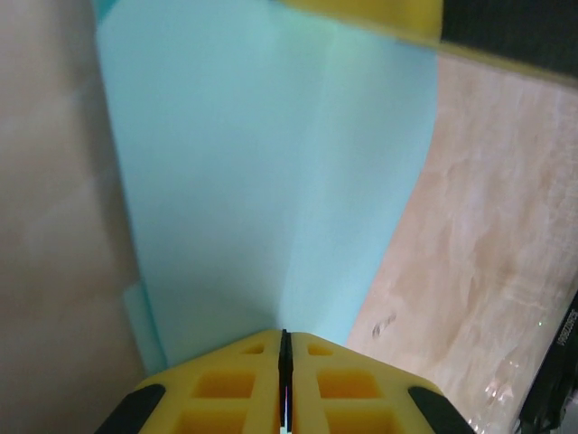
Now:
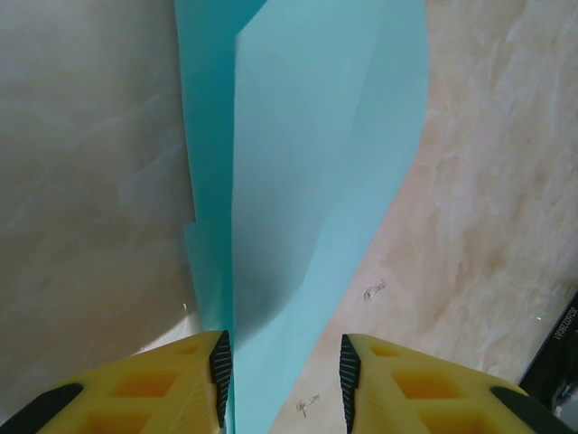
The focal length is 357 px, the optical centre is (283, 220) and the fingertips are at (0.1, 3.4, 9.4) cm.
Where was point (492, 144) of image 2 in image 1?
[501, 144]
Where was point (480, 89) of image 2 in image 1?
[492, 82]
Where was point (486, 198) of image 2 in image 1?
[496, 204]
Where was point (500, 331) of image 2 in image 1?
[510, 346]
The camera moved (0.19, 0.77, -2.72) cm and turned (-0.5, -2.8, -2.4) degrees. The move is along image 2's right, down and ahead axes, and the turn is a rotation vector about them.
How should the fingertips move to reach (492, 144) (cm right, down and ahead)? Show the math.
Match in image 1: (501, 144)
Lens distortion: small
With the camera's turn undone = (501, 144) rotated by (0.5, 2.8, 2.4) degrees = (529, 148)
Shift in x = 529 - 492 = 37 px
Pixels from centre = 529 - 283 = 246 px
Depth = (focal length · move right - pixels from centre · move ahead) / shift = (357 · 0.19 - 246 · (-2.72)) / 37 = (67.83 - (-669.12)) / 37 = 736.95 / 37 = 19.9 cm
Right of the camera ≈ 11.8 cm
Down from the camera ≈ -4.3 cm
From the fingertips = (right, down, depth) - fingertips = (11.8, -4.3, 19.9) - (0.1, 3.4, 9.4) = (11.7, -7.7, 10.5) cm
Between the fingers? no
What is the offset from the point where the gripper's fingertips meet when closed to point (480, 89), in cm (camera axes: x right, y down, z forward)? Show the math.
Match in image 1: (492, 82)
Lens distortion: small
With the camera's turn undone = (492, 82) rotated by (0.5, 2.8, 2.4) degrees = (523, 84)
Shift in x = 523 - 480 = 43 px
Pixels from centre = 523 - 283 = 240 px
Depth = (focal length · move right - pixels from centre · move ahead) / shift = (357 · 0.19 - 240 · (-2.72)) / 43 = (67.83 - (-652.8)) / 43 = 720.63 / 43 = 16.8 cm
Right of the camera = (x - centre x) · depth / focal length = (480 - 283) · 16.8 / 357 = 9.3 cm
Down from the camera = (y - centre y) · depth / focal length = (89 - 220) · 16.8 / 357 = -6.2 cm
From the fingertips = (right, down, depth) - fingertips = (9.3, -6.2, 16.8) - (0.1, 3.4, 9.4) = (9.2, -9.6, 7.4) cm
Between the fingers? no
